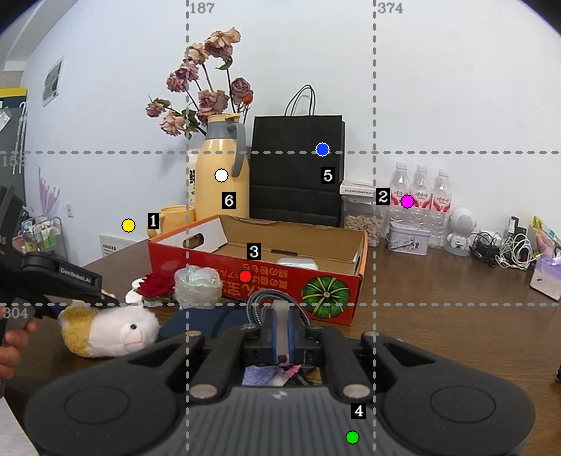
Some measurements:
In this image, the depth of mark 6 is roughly 0.57 meters.
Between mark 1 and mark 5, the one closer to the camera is mark 5.
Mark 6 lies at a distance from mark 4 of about 0.60 meters.
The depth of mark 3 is 0.34 meters.
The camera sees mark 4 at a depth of 0.04 meters.
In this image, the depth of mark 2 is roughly 0.64 meters.
